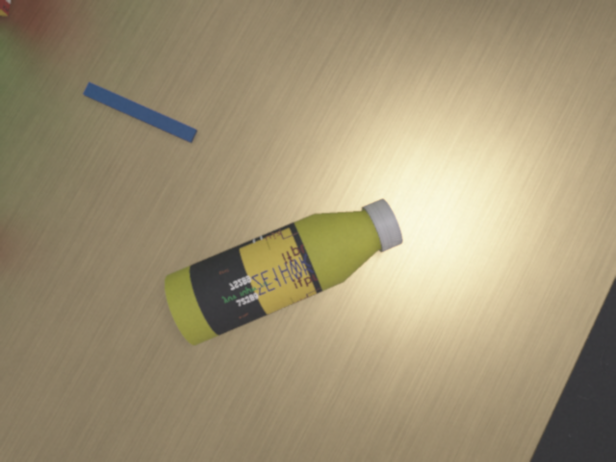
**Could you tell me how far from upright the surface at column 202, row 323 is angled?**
approximately 56 deg

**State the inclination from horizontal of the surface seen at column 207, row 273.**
approximately 34 deg

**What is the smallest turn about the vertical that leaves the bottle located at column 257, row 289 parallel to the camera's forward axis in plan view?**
approximately 65 deg

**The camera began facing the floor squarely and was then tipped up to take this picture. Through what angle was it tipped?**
approximately 5 deg

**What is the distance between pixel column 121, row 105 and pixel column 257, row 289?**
approximately 158 mm

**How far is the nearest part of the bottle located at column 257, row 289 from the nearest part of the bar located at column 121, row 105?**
approximately 79 mm

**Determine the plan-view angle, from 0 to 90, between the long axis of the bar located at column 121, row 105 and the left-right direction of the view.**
approximately 24 deg

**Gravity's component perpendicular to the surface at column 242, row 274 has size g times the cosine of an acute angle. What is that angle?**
approximately 11 deg

